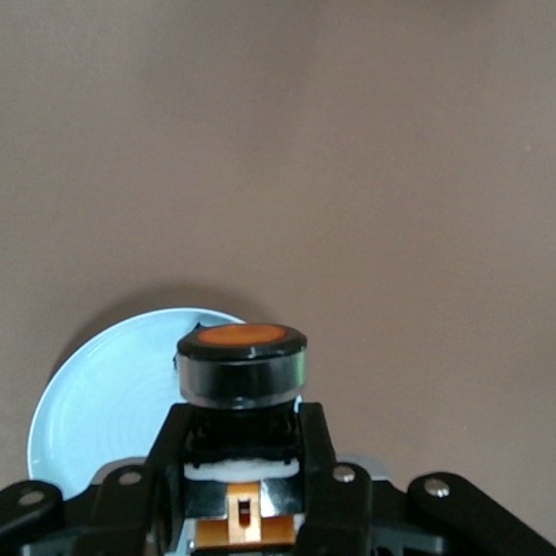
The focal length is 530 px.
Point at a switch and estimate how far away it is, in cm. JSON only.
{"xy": [245, 365], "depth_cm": 13.1}
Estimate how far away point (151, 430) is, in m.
0.374
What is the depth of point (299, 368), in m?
0.140
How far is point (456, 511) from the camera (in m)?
0.101
